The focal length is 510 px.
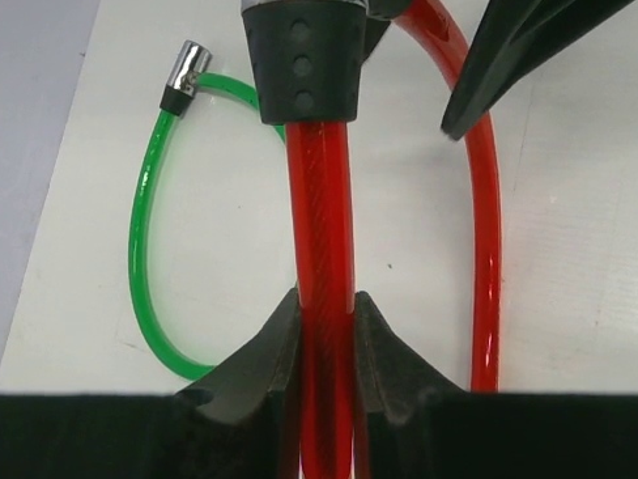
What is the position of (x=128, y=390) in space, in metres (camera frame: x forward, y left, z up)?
(0.386, 0.143, -0.113)

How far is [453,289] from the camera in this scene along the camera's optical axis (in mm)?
262

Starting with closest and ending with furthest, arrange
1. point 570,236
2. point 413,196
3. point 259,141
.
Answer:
1. point 570,236
2. point 413,196
3. point 259,141

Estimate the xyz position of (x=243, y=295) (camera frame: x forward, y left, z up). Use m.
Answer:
(0.343, 0.050, -0.037)

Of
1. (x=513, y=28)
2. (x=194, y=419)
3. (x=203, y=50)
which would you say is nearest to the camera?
(x=194, y=419)

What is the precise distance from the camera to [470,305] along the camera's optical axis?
25.5cm

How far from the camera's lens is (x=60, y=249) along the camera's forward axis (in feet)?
1.586

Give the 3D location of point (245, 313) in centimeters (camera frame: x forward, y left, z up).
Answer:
(33.9, 4.9, -4.9)

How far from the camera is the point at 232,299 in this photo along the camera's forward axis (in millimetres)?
349

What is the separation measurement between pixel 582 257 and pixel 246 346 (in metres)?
0.188

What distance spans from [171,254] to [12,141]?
227 mm

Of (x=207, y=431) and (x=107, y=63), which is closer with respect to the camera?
(x=207, y=431)

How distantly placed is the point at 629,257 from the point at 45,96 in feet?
1.710

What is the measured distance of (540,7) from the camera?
0.460 ft

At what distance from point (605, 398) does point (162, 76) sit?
0.466m

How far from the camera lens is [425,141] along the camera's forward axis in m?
0.288

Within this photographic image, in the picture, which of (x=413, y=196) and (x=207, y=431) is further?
(x=413, y=196)

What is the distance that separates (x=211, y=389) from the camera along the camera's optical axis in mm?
79

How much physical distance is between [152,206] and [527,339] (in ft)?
1.002

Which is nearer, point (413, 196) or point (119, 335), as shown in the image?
point (413, 196)

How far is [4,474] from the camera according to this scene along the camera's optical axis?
3.2cm

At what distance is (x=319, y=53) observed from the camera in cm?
9.0

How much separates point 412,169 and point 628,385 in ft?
0.497
